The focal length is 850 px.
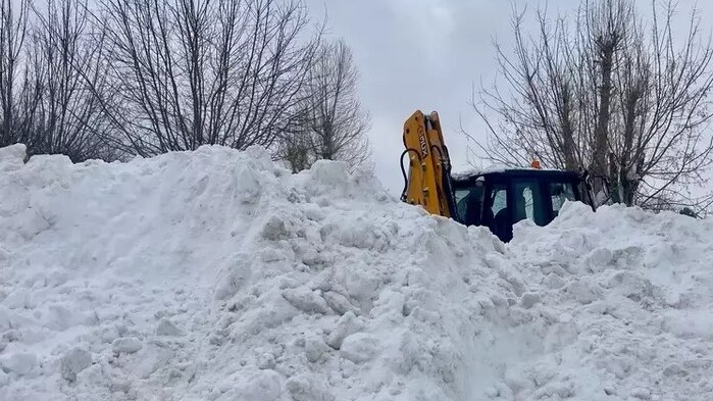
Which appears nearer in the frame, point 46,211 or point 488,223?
point 46,211

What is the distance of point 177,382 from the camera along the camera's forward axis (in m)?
5.16

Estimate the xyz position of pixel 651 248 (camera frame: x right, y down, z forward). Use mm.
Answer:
(2541, 411, 7096)

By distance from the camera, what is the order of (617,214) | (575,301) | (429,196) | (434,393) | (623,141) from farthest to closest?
1. (623,141)
2. (429,196)
3. (617,214)
4. (575,301)
5. (434,393)

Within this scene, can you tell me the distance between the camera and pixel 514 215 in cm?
1063

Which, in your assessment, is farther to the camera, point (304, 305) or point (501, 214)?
point (501, 214)

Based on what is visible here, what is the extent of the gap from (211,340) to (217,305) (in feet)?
1.28

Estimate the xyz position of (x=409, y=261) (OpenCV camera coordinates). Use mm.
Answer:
(378, 433, 5968)

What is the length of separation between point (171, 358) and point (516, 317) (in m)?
2.32

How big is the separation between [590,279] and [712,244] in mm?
1547

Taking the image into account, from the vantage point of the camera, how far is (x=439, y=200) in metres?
9.96

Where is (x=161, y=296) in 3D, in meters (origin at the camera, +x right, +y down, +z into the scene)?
(-1.34, 0.67, 6.00)

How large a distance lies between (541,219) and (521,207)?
30 cm

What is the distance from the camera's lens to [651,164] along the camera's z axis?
54.0ft

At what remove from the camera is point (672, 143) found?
16.3m

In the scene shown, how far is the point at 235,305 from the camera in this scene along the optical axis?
5.65m

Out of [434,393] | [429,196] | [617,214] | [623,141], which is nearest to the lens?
[434,393]

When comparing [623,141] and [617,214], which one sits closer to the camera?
[617,214]

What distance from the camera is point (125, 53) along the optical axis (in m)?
15.2

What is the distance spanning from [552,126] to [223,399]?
1420 cm

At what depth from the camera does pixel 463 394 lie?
16.9 feet

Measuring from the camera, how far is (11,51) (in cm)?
1605

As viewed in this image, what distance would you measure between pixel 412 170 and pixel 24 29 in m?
9.21
